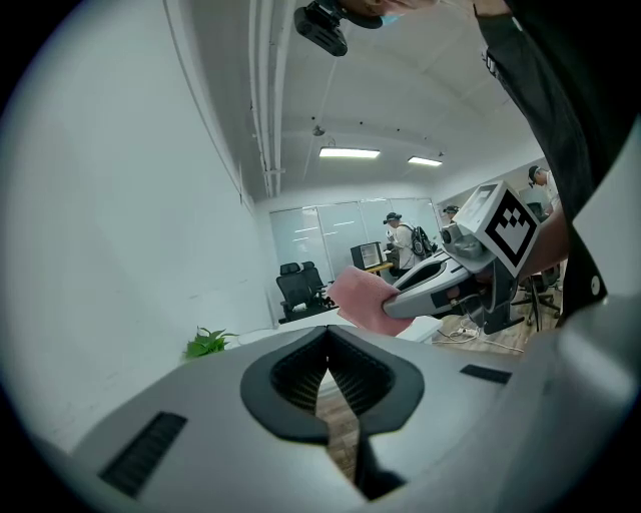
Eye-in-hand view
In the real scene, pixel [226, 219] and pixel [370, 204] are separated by 345 cm, point to point.
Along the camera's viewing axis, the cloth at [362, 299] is 19 cm out.
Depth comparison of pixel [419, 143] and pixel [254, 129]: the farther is pixel [419, 143].
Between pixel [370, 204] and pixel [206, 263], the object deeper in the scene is pixel [370, 204].
